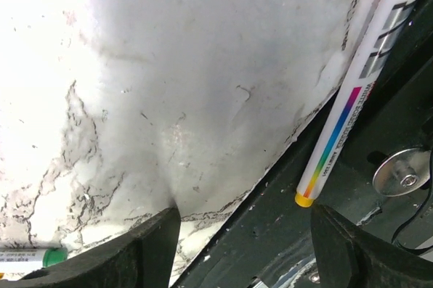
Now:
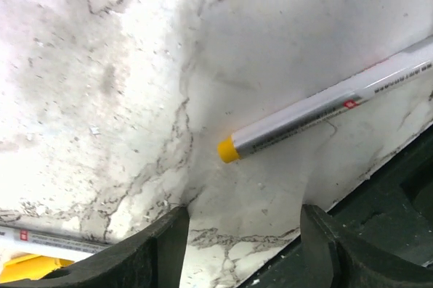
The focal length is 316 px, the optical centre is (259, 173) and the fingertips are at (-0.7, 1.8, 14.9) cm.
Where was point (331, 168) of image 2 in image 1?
[255, 135]
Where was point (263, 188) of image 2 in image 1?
[188, 166]
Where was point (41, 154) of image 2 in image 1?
out of view
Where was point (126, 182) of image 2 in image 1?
[34, 181]
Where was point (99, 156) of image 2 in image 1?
out of view
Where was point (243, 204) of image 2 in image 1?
[171, 185]
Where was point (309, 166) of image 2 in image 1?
[230, 136]
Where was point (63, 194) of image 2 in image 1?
out of view
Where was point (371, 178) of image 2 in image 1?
[298, 139]
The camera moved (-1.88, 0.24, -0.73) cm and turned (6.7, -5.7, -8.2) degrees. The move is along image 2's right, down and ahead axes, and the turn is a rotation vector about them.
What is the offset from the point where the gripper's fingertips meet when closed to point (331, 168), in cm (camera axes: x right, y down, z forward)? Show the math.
Match in image 1: (255, 135)
Lens distortion: small
Without the rotation = (255, 135) rotated by (-6.7, 5.7, 8.2) degrees = (289, 174)
Shift in x = 289 - 331 = -42 px
Pixels from centre = 289 - 259 = 30 px
Depth = (focal length * move right - pixels from centre * move ahead) / shift = (316 * (-1.88) - 30 * (-0.73)) / (-42) = (-594.08 - (-21.9)) / (-42) = -572.18 / (-42) = 13.6 cm
Right of the camera = (x - centre x) * depth / focal length = (331 - 259) * 13.6 / 316 = 3.1 cm
Down from the camera = (y - centre y) * depth / focal length = (168 - 173) * 13.6 / 316 = -0.2 cm
Offset = (right, down, depth) - fingertips = (3.1, -0.2, 13.6) - (-0.7, 1.8, 14.9) = (3.8, -2.0, -1.3) cm
Would closing now pinch that exact spot? no
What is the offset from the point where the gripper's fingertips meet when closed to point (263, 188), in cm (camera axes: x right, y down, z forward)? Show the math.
Match in image 1: (188, 166)
Lens distortion: small
Without the rotation = (188, 166) rotated by (-6.7, 5.7, 8.2) degrees = (219, 195)
Shift in x = 219 - 263 = -44 px
Pixels from centre = 219 - 259 = -40 px
Depth = (focal length * move right - pixels from centre * move ahead) / shift = (316 * (-1.88) - (-40) * (-0.73)) / (-44) = (-594.08 - 29.2) / (-44) = -623.28 / (-44) = 14.2 cm
Right of the camera = (x - centre x) * depth / focal length = (263 - 259) * 14.2 / 316 = 0.2 cm
Down from the camera = (y - centre y) * depth / focal length = (188 - 173) * 14.2 / 316 = 0.7 cm
Offset = (right, down, depth) - fingertips = (0.2, 0.7, 14.2) - (-0.7, 1.8, 14.9) = (0.9, -1.1, -0.7) cm
Would closing now pinch that exact spot? maybe
